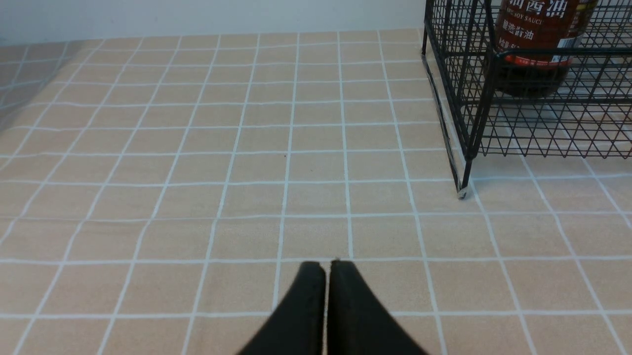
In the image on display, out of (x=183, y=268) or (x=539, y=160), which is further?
(x=539, y=160)

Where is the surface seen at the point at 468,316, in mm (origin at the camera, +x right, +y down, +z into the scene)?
(90, 80, 268)

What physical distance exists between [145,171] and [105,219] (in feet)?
0.183

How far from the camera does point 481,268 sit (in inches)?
11.61

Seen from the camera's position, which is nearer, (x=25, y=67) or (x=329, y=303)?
(x=329, y=303)

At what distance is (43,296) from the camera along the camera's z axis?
0.924ft

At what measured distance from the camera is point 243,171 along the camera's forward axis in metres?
0.372

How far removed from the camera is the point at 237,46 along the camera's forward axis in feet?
1.790

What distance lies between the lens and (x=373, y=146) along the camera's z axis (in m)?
0.395

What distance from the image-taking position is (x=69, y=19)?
21.62 inches

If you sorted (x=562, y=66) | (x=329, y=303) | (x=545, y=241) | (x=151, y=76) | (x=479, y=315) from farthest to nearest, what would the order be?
(x=151, y=76)
(x=562, y=66)
(x=545, y=241)
(x=479, y=315)
(x=329, y=303)

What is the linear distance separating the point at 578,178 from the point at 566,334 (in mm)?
151

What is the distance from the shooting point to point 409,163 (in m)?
0.377

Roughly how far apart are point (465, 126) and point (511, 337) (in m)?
0.149

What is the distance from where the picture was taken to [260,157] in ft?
1.264

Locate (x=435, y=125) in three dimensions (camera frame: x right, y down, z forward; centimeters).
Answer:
(11.0, -5.4, 41.7)

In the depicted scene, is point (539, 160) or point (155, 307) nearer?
point (155, 307)

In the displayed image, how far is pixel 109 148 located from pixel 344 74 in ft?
0.826

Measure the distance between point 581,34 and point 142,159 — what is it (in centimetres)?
36.7

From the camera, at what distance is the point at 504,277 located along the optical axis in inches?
11.39

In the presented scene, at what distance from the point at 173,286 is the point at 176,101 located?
0.754 ft

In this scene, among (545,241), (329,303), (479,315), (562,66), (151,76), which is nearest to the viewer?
(329,303)

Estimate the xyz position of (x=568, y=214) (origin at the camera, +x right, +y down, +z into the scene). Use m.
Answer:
(0.185, 0.023, 0.331)
